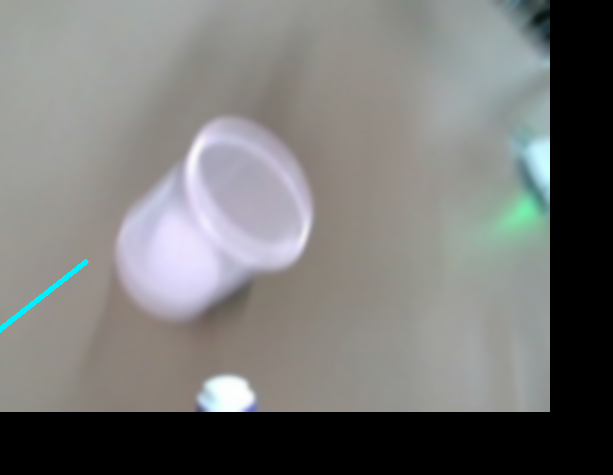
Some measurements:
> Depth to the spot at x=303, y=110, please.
0.633 meters
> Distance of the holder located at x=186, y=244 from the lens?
0.320 meters
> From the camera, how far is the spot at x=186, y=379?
0.363 meters
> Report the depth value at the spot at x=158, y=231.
0.337 meters
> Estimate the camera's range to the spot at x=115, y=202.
0.399 meters
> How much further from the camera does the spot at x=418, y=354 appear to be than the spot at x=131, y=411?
0.216 meters
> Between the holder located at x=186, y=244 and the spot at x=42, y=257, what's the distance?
0.095 meters
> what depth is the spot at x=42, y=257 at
0.341 meters
